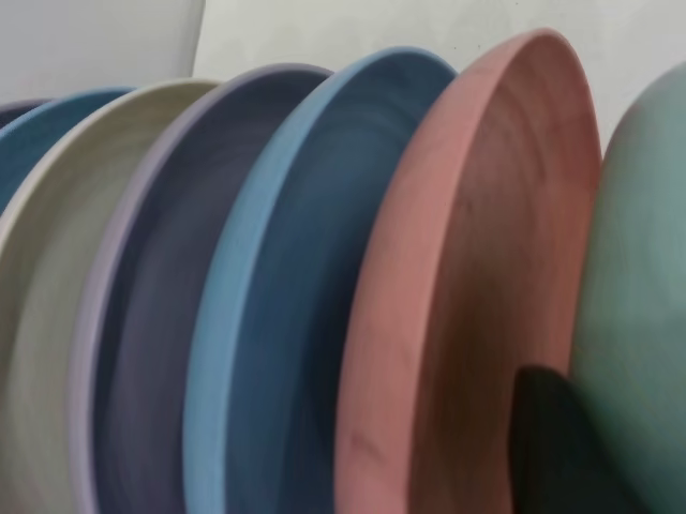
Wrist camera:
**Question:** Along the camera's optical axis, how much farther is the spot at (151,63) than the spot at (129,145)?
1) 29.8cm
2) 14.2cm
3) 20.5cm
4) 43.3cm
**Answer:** 3

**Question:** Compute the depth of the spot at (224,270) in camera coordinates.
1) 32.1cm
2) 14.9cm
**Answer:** 2

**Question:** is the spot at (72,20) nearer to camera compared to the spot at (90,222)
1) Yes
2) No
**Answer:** 2

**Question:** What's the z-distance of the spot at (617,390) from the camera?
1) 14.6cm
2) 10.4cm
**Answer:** 2

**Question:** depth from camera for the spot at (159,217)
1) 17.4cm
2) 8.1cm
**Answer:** 1

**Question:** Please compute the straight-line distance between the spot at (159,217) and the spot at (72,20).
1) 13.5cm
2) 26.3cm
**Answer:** 2

